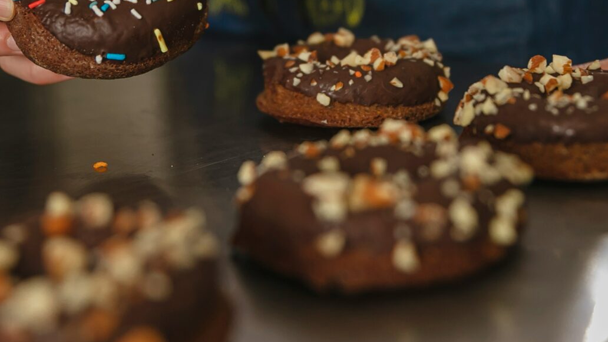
Measure longest side of the chocolate glazed donut @ (380, 209). (Unit: millimeters)
99
Where along the depth axis is the chocolate glazed donut @ (380, 209), counting from the camera in millimeters?
508
